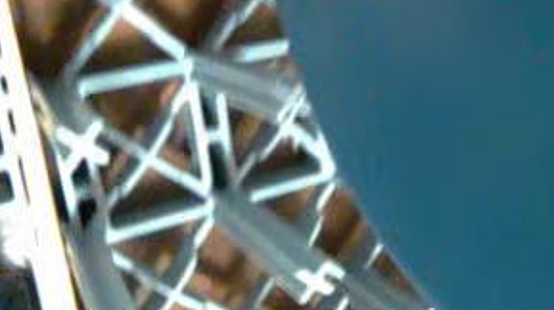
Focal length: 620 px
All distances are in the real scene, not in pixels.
> Quick check: how far is the point at <259, 127> from the point at <202, 249>? Round it.
6 cm.
> How far into the scene is the point at <259, 127>, counting from the camera? Round it.
24 cm.
> How much is the distance from the point at <273, 188> to the point at <154, 29>? Round it.
8 cm.
